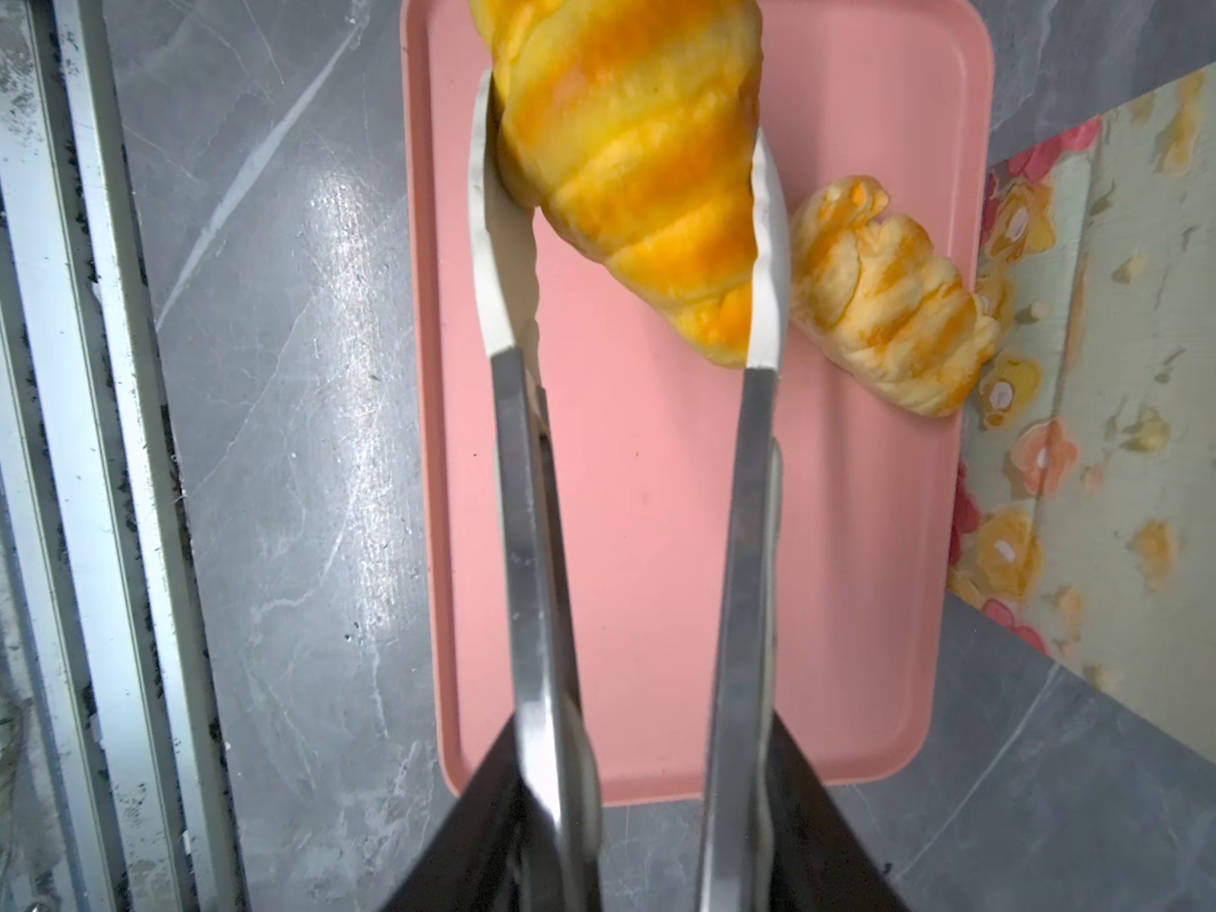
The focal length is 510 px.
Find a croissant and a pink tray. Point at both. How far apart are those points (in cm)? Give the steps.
Croissant: at (887, 308), depth ~ 21.7 cm
Pink tray: at (876, 71), depth ~ 24.5 cm
Gap across the image ~ 11.4 cm
Depth gap = 24.5 - 21.7 = 2.8 cm
Distance = sqrt(gap across the image**2 + depth gap**2) = sqrt(11.4**2 + 2.8**2) = 11.7 cm
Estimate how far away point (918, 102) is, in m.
0.249
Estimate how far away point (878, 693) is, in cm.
29.7
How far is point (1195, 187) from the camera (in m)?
0.175
